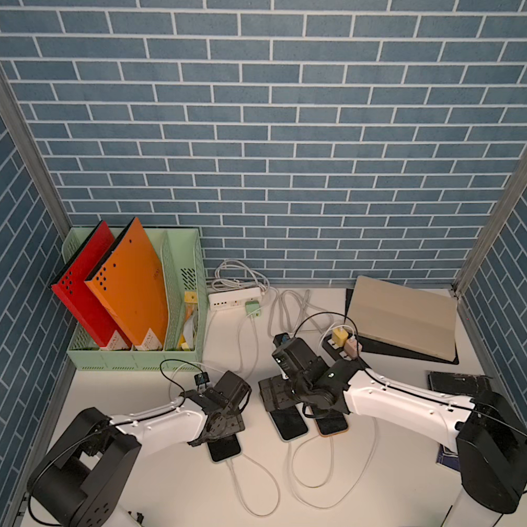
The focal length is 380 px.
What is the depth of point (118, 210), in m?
1.058
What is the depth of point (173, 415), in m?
0.587
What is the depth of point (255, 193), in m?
1.015
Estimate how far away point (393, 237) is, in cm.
112.7
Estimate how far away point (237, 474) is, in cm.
86.2
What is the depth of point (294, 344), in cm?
68.0
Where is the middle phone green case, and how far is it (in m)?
(288, 427), 0.904 m
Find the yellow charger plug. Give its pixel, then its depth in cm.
(340, 335), 102.4 cm
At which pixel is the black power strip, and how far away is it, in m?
(338, 352), 1.044 m
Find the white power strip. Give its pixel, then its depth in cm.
(236, 301), 115.7 cm
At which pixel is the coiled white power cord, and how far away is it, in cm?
(301, 312), 114.3 cm
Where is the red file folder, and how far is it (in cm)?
(70, 287), 84.4 cm
